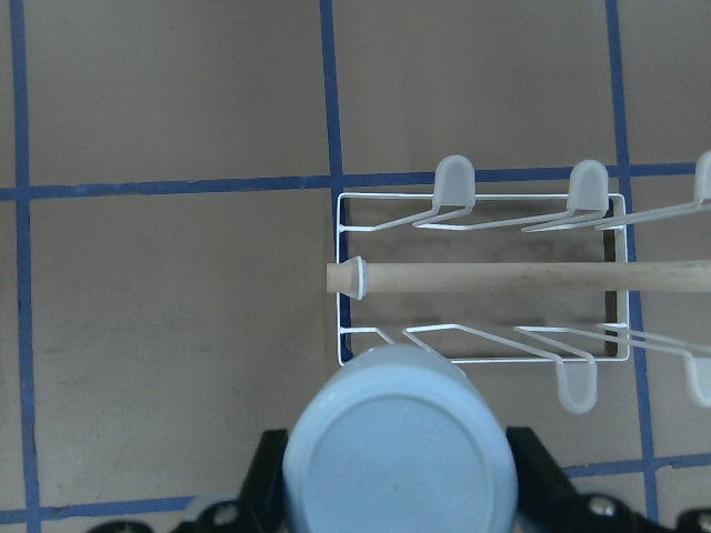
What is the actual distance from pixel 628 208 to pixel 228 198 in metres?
0.323

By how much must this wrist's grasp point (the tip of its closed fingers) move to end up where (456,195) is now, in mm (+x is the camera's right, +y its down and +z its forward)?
(36, -92, 91)

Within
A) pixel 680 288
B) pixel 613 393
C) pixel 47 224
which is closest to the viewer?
pixel 680 288

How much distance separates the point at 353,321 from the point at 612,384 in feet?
0.708

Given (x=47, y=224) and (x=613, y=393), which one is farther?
(x=613, y=393)

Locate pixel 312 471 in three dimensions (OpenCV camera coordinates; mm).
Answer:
(-11, 51, 130)

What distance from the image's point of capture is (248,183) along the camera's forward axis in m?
0.402

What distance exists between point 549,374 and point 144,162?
0.358 m

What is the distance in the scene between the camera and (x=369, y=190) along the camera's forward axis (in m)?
0.409

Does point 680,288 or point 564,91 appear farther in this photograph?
point 564,91

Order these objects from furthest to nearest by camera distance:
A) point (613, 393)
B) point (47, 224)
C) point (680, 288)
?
point (613, 393) > point (47, 224) > point (680, 288)

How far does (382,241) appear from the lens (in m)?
0.407

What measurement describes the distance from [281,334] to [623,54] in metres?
0.364

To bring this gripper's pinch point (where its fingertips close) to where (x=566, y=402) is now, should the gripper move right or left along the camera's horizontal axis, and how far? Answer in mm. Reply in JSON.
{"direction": "right", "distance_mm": 91}

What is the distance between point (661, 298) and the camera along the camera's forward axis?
422 mm

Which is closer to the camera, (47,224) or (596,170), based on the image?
(596,170)

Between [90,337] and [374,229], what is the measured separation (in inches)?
9.02

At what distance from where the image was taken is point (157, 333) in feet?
1.288

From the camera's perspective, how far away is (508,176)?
417 mm

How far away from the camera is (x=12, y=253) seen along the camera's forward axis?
38.7 cm

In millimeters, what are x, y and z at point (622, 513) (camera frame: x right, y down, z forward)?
(54, 50, 105)

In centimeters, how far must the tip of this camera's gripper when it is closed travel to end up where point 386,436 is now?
3.3

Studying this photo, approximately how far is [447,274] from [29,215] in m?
0.331

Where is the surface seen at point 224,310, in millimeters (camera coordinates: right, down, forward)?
(-102, 34, 397)

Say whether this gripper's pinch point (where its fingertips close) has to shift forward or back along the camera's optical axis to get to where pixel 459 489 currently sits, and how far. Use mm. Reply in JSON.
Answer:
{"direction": "back", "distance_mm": 30}

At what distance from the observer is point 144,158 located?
0.397 m

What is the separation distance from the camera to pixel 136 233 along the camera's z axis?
395mm
